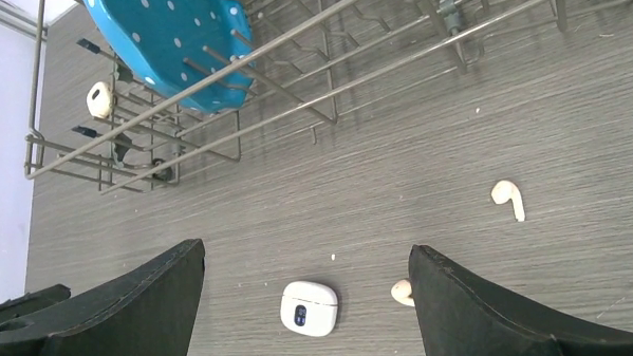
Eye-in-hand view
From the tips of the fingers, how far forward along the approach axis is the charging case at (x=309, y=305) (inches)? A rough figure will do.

I'd say 3 inches.

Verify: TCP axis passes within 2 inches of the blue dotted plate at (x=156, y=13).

No.

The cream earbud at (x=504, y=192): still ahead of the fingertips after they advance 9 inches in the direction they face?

No.

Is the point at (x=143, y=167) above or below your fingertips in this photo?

In the photo, the point at (x=143, y=167) is above the fingertips.

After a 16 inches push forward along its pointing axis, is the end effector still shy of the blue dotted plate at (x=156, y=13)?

No.

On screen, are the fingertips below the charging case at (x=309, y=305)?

No.

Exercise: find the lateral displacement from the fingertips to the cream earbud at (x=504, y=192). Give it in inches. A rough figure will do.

Should be 6 inches right.

